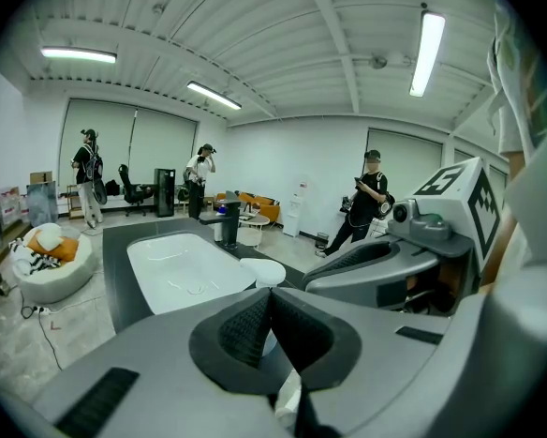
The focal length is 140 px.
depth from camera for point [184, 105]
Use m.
About 3.02 meters.

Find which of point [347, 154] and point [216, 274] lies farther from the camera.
Point [347, 154].

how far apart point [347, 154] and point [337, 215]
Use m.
About 1.36 meters.

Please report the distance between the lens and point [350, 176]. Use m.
About 2.75 meters.

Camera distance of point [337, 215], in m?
About 2.82 meters.

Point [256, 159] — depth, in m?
About 4.01 meters.

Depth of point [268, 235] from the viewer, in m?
About 2.99 meters.

